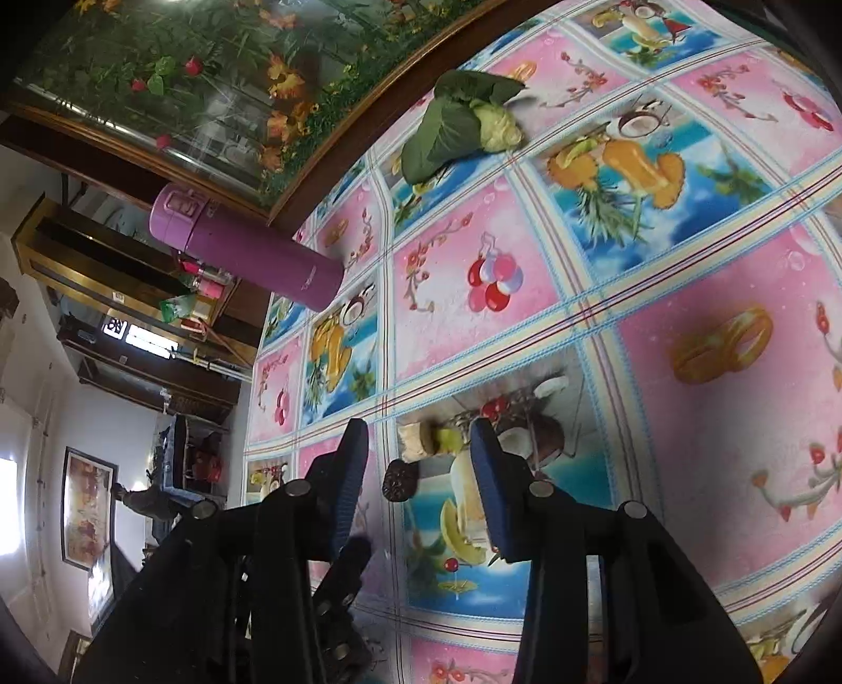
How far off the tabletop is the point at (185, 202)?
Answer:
Around 19.4 centimetres
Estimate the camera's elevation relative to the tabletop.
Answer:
Around 14.2 centimetres
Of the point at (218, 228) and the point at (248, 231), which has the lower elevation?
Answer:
The point at (248, 231)
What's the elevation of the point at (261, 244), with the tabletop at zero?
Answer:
Around 10.0 centimetres
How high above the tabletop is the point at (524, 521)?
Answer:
Around 6.4 centimetres
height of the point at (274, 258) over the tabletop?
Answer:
Around 8.0 centimetres
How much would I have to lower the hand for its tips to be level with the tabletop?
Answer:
Around 4.7 centimetres
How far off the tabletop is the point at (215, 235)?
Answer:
Around 14.9 centimetres
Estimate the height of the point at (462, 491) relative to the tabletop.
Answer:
Around 0.0 centimetres
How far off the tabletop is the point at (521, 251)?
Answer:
Around 0.0 centimetres
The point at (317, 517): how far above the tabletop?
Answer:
Around 9.8 centimetres
